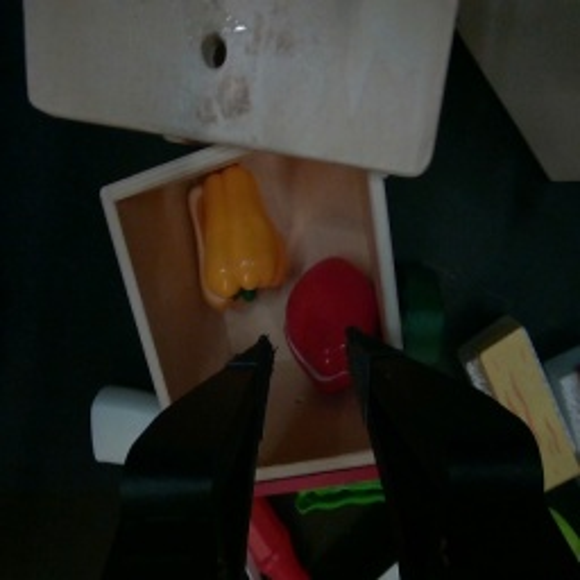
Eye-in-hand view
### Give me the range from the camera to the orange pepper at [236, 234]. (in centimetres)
about 19.7 centimetres

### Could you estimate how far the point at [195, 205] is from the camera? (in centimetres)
about 21.1 centimetres

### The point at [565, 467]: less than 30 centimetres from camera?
yes

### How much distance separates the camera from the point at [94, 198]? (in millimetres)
about 249 millimetres

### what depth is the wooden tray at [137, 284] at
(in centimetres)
about 15.9 centimetres

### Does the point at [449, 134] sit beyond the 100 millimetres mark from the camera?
yes

